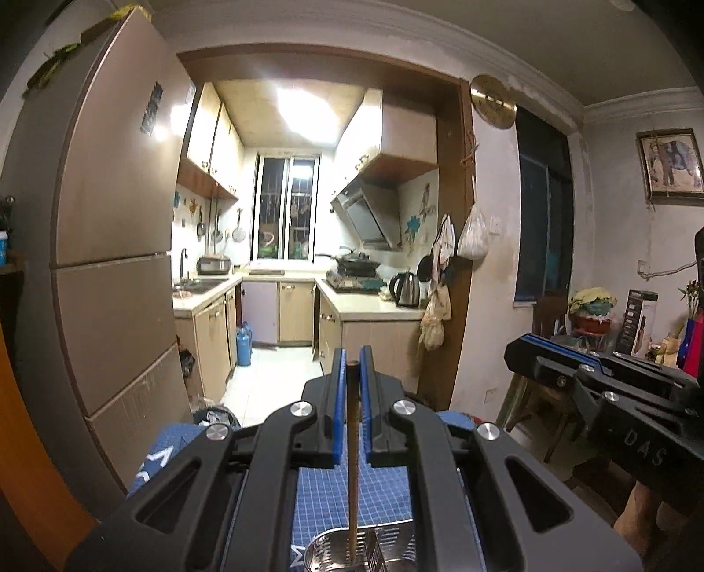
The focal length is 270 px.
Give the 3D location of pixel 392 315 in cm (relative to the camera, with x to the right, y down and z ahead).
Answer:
(21.8, 13.4, 147.7)

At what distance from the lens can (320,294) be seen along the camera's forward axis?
223.1 centimetres

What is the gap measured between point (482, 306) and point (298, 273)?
208.2cm

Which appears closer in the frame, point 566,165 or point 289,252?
point 566,165

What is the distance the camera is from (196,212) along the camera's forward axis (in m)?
2.398

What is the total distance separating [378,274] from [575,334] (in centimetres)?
165.0

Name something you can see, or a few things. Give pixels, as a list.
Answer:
- chopstick (352, 462)

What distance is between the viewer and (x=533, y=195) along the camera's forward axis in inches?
53.23

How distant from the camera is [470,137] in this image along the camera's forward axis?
1.110 metres

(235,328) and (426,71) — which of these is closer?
(426,71)

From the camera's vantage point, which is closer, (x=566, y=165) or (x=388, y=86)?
(x=388, y=86)

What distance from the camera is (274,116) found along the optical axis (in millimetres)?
2021

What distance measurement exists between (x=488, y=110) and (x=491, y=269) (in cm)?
90.0

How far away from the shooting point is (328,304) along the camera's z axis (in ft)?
6.062

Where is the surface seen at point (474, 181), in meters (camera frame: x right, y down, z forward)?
(0.593, -0.539, 1.150)

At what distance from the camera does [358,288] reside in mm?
1996

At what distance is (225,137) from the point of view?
1.867 metres

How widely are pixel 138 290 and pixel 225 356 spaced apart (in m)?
1.383
